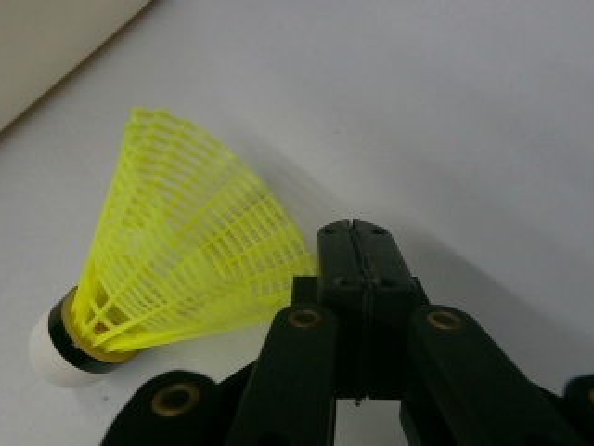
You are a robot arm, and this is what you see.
Q: ok so the surface at (114,339) and the surface at (284,162), which one is further away from the camera in this shot
Tell me briefly.
A: the surface at (284,162)
Q: Which is closest to the camera between the surface at (496,54) and the surface at (511,279)? Tell me briefly.
A: That would be the surface at (511,279).
Q: I want to know how far the surface at (65,177) is from the surface at (496,54). A rough figure will do. Tell me briefly.
A: Somewhere around 17 cm.
Q: Could you estimate how far the surface at (65,177) is from the camera? A rough figure will do. Tell me briefly.
A: It's 17 cm away.
Q: What depth would a depth sensor at the camera report for the surface at (51,422)? A rough figure will do. Tell me briefly.
A: 13 cm from the camera.
Q: Depth of the surface at (539,179) from the viewer? A rough figure will do. Tell me briefly.
A: It's 12 cm away.
Q: In three-dimensional space, how far apart are the surface at (51,422) and the surface at (114,339)? A rough figure will do. Tell me briefly.
A: I get 4 cm.
Q: Using depth, how far is the surface at (284,162) from the surface at (539,179)? A rough figure will do. Tell me briefly.
A: I get 8 cm.
